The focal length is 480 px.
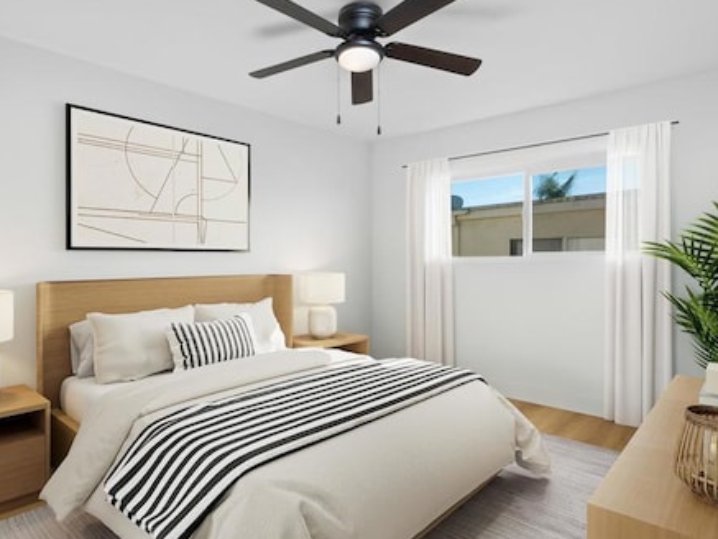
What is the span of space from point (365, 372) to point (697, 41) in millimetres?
2699

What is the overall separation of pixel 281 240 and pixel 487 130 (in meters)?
2.06

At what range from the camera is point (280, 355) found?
8.92 feet

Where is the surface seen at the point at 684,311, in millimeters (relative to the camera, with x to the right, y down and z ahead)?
(2042, 265, 3338)

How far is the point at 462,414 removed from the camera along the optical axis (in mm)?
2368

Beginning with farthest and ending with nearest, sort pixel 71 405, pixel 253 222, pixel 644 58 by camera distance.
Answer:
1. pixel 253 222
2. pixel 644 58
3. pixel 71 405

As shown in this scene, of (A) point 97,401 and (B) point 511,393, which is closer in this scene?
(A) point 97,401

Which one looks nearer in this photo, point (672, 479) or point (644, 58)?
point (672, 479)

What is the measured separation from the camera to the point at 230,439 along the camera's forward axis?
1683mm

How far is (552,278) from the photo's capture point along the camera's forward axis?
414 cm

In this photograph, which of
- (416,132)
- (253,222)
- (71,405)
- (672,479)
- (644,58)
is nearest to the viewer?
(672,479)

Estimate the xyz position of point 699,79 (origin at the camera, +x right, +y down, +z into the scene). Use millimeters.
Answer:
(2254, -1280, 3517)

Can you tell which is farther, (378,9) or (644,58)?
(644,58)

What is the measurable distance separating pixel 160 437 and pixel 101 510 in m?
0.43

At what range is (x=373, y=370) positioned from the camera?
8.91ft

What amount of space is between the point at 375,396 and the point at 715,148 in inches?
116

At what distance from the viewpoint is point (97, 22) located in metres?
2.37

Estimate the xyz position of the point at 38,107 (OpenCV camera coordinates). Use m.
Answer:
(-1.93, -0.98, 2.63)

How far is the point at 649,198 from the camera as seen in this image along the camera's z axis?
366 cm

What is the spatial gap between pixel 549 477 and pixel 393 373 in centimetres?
106

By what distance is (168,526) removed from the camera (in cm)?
148

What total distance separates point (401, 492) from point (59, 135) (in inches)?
109

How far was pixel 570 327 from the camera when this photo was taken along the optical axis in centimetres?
405
